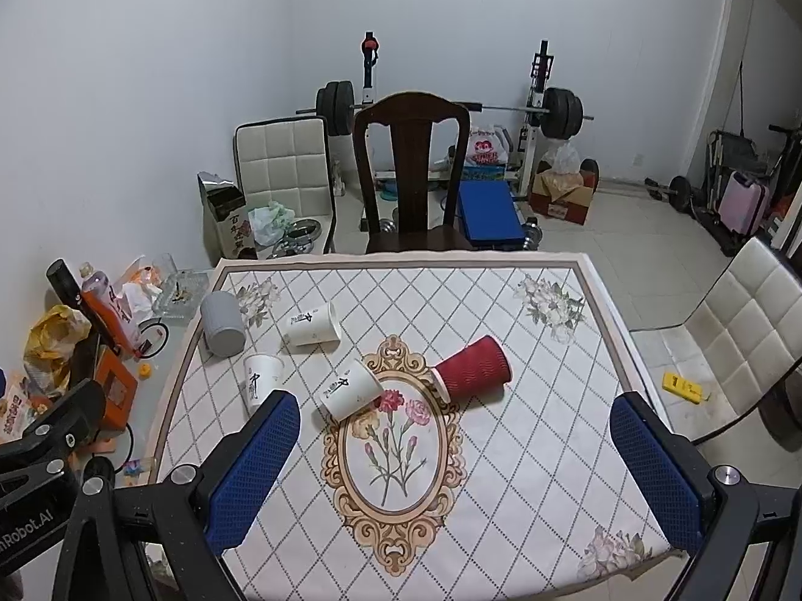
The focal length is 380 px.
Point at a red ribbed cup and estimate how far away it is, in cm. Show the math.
Position in the image: (472, 367)
Opposite edges: (444, 386), (505, 355)
Apparent size = √((505 - 444)² + (386 - 355)²) = 68 px
Actual size ≈ 10.7 cm
Distance = focal length · actual size / apparent size = 380 · 10.7 / 68 = 59.8 cm
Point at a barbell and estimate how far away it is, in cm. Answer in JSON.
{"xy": [554, 113], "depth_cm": 199.3}
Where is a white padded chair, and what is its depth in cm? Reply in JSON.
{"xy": [756, 324], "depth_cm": 86.2}
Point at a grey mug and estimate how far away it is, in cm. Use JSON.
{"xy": [222, 324], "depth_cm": 60.1}
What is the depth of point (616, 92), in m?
2.290
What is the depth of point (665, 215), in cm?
264.0
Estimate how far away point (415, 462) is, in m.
0.528
